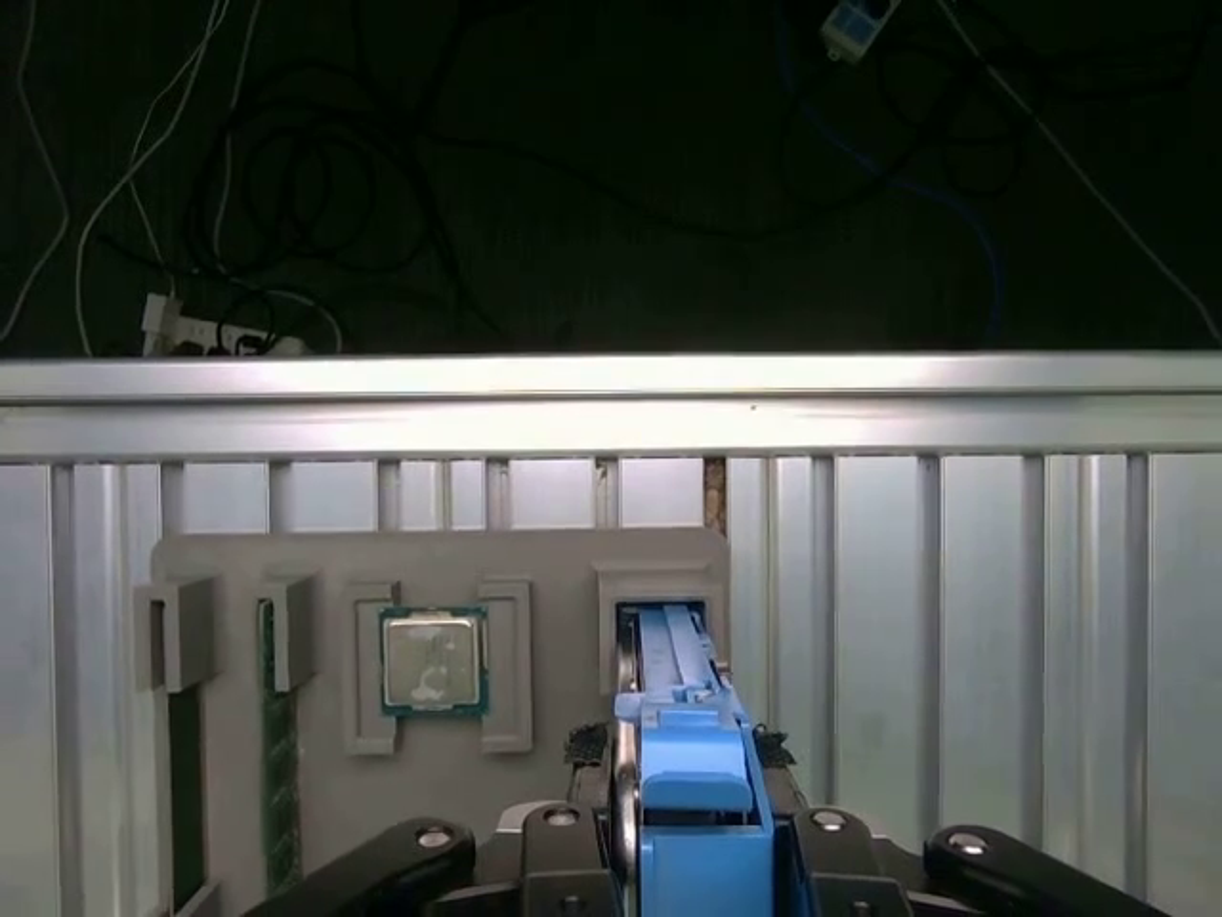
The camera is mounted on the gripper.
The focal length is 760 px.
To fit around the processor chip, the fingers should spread 0.034 m.
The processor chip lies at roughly 0.256 m from the camera.
